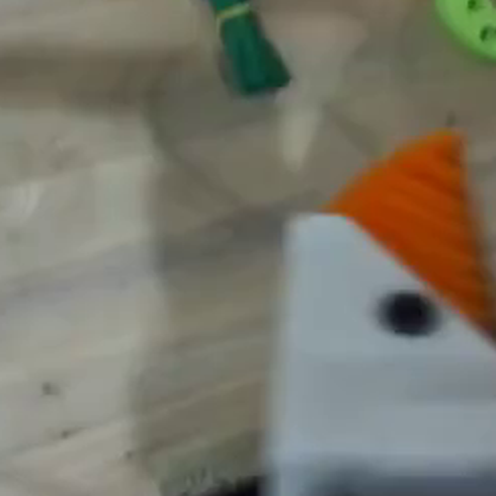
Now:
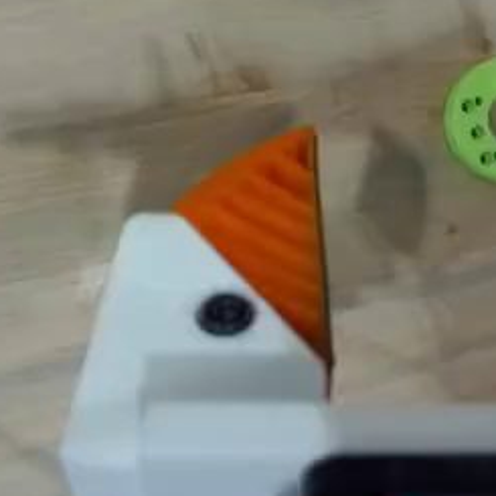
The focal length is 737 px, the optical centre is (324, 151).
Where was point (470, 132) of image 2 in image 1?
[467, 4]
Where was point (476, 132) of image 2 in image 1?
[474, 4]
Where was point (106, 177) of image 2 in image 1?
[30, 77]
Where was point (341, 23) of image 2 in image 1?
out of view
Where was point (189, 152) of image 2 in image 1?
[131, 43]
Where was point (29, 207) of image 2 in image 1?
out of view
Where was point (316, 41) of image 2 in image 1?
out of view
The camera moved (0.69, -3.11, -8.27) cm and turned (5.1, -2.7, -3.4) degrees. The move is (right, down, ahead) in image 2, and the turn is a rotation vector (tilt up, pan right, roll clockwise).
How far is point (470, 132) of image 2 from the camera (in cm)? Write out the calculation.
Same point in image 1: (467, 4)
Lens distortion: small
With the camera's turn undone = (467, 4) rotated by (-5.1, 2.7, 3.4) degrees = (508, 80)
Disparity in y = 80 - 132 = -52 px
Pixels from centre = 80 - 151 = -71 px
Depth = (focal length * move down - pixels from centre * move ahead) / disparity = (737 * (-3.11) - (-71) * (-8.27)) / (-52) = (-2292.07 - 587.17) / (-52) = -2879.24 / (-52) = 55.4 cm
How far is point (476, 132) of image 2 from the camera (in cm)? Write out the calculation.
Same point in image 1: (474, 4)
Lens distortion: small
With the camera's turn undone = (474, 4) rotated by (-5.1, 2.7, 3.4) degrees = (515, 80)
Disparity in y = 80 - 132 = -52 px
Pixels from centre = 80 - 151 = -71 px
Depth = (focal length * move down - pixels from centre * move ahead) / disparity = (737 * (-3.11) - (-71) * (-8.27)) / (-52) = (-2292.07 - 587.17) / (-52) = -2879.24 / (-52) = 55.4 cm
